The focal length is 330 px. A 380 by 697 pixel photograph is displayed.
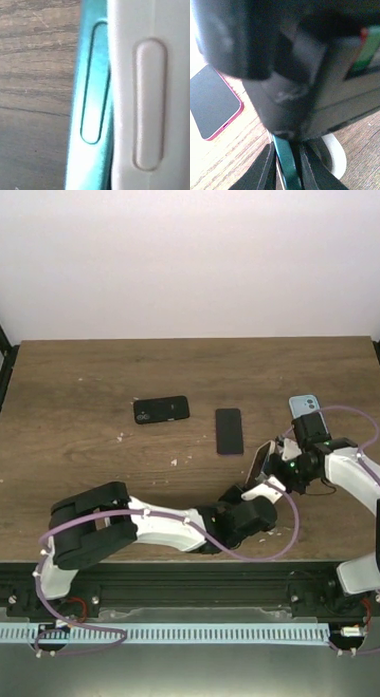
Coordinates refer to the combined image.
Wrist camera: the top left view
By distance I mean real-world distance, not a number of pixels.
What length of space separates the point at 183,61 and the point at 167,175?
0.017 m

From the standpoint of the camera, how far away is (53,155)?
0.210m

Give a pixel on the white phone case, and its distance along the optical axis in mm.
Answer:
(162,35), 41 mm

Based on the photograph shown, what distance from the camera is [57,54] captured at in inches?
7.09

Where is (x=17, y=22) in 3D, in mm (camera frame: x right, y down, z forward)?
(-42, -40, 197)

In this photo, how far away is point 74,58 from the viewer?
0.561 ft

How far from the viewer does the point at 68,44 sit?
0.172 metres

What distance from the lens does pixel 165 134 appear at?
0.046 meters

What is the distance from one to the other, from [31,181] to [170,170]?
0.204 meters

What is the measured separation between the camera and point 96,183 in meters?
0.053

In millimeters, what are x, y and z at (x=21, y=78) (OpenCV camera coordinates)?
(-43, -10, 209)

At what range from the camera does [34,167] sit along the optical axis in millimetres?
230

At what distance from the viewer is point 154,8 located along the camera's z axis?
4.1cm

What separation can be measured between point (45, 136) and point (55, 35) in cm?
6.5

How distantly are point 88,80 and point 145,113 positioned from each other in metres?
0.010
